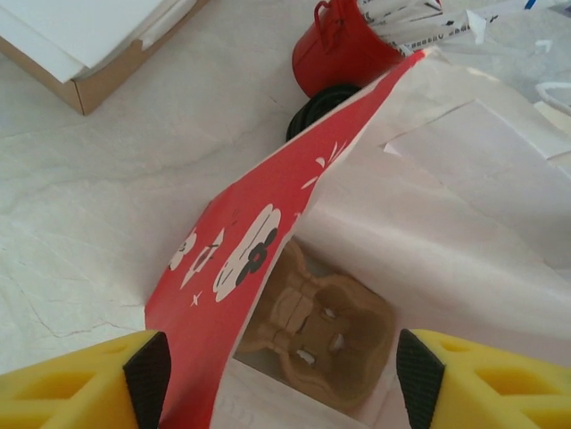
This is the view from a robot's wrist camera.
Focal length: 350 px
- Guess how far the brown cup carrier seen at (x=317, y=326) is from the lens. (Unit: centimeters) A rough figure will do. Number only.
= 34
- Guess how far pixel (x=318, y=71) is from the lens. (Unit: centimeters) A rough figure will do. Number only.
= 34
- Guess how far pixel (x=149, y=55) is from the lens. (Unit: centimeters) A rough figure will do. Number only.
= 31
- Guess how far pixel (x=273, y=86) is from the lens. (Unit: centimeters) A rough figure will do. Number only.
= 36
- Guess how far pixel (x=275, y=400) is from the lens. (Unit: centimeters) A rough figure will do. Number only.
= 32
